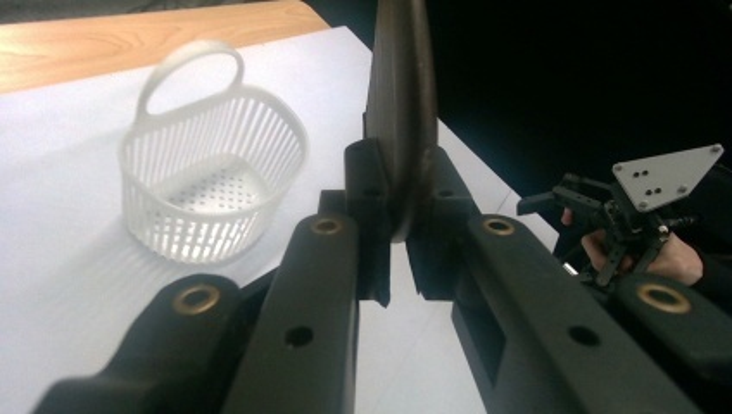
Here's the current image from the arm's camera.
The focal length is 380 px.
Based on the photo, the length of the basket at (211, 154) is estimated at 14.6 cm.
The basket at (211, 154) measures 10.3 cm across.
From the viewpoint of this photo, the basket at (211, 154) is 34.7 cm away.
